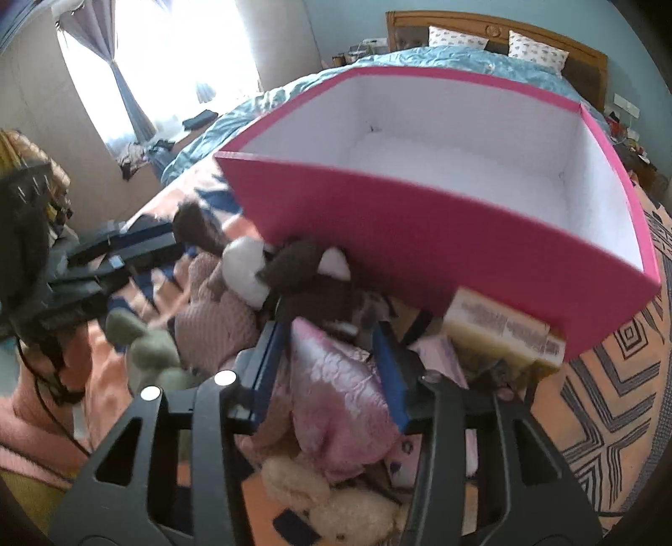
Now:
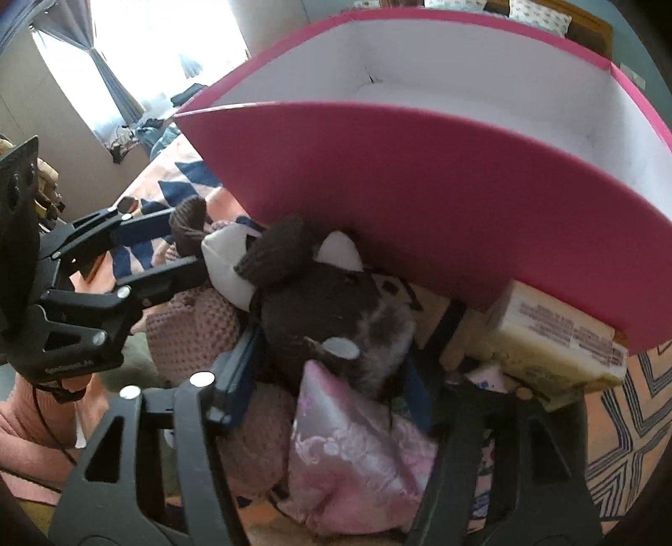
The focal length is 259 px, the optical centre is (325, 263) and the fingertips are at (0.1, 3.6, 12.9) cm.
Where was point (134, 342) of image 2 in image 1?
[155, 334]
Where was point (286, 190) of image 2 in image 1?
[295, 221]
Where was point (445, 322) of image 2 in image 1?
[416, 326]
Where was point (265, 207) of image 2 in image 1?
[278, 231]
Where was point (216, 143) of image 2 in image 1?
[240, 183]
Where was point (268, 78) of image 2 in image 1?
[285, 129]
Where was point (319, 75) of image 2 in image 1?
[327, 127]
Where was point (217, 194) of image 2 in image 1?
[236, 220]
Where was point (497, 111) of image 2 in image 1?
[476, 158]
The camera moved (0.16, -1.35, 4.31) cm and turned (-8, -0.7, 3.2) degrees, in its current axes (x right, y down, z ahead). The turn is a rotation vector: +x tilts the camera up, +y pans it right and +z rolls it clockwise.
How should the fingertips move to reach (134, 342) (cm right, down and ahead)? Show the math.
In image 1: (155, 334)
Lens distortion: too large to triangulate
Depth ~ 15.5 cm
Right of the camera ~ -14.9 cm
Down from the camera ~ 6.2 cm
From the fingertips = (right, down, depth) - fingertips = (-14.9, 6.2, 15.5) - (0.1, 3.6, 12.9) = (-15.0, 2.6, 2.6) cm
If I closed now, would that point be between the fingertips? no
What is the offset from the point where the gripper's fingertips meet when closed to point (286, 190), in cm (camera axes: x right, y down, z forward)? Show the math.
In image 1: (295, 221)
Lens distortion: too large to triangulate
Depth ~ 12.0 cm
Right of the camera ~ -1.9 cm
Down from the camera ~ -3.5 cm
From the fingertips = (right, down, depth) - fingertips = (-1.9, -3.5, 12.0) - (0.1, 3.6, 12.9) = (-2.0, -7.1, -0.9) cm
If I closed now, would that point be between the fingertips? no
